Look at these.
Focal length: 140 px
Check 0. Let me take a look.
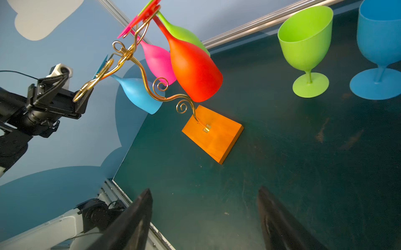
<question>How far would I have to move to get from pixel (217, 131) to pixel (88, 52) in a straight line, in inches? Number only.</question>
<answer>28.2</answer>
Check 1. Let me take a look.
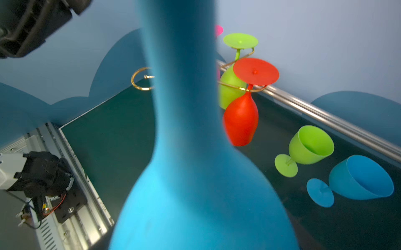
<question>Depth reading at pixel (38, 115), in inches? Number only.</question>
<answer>22.4</answer>
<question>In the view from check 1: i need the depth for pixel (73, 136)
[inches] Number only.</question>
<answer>22.1</answer>
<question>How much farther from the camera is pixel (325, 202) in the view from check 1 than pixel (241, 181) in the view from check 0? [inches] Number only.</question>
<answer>2.8</answer>
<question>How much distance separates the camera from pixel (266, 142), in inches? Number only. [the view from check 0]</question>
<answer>13.9</answer>
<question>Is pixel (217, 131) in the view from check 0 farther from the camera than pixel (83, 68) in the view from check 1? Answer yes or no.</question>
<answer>No.</answer>
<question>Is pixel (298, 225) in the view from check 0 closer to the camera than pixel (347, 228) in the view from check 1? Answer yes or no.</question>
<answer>Yes.</answer>
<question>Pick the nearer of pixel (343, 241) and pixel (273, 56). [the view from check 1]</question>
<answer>pixel (343, 241)</answer>
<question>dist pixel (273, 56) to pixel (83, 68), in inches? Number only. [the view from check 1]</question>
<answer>31.2</answer>
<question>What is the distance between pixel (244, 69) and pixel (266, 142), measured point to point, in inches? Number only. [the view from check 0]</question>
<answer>11.3</answer>
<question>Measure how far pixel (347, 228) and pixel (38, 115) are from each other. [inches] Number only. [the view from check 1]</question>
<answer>43.5</answer>
